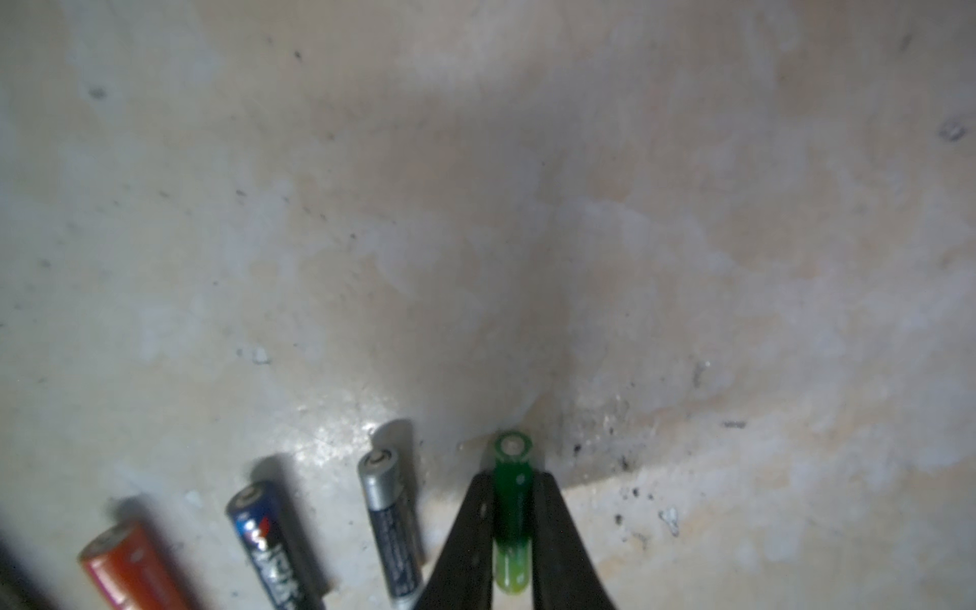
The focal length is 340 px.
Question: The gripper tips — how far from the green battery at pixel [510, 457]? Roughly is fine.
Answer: 0.02 meters

